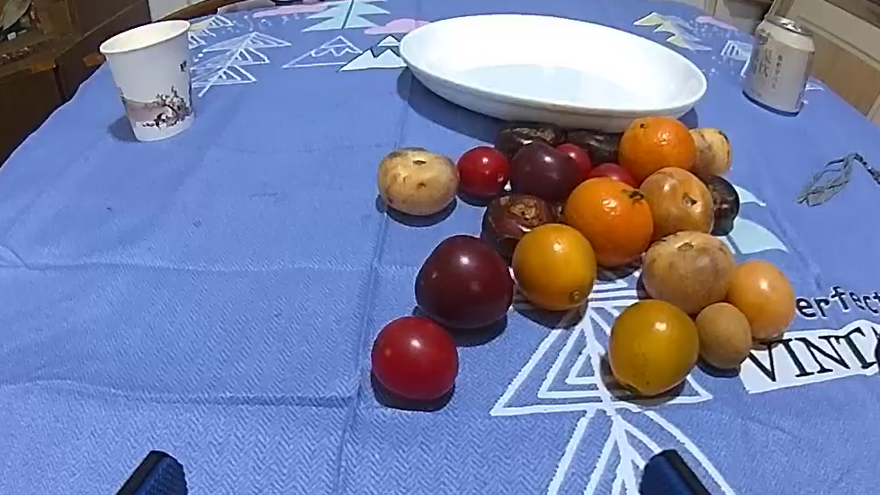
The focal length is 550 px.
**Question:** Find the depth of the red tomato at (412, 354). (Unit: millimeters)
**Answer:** About 200 mm.

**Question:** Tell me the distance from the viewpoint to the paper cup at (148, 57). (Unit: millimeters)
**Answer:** About 344 mm from the camera.

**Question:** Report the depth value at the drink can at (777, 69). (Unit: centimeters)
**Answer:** Looks like 41.1 cm.

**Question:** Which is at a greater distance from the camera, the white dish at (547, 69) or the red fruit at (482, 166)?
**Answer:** The white dish is more distant.

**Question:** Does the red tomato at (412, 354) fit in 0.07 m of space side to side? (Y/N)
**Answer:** Y

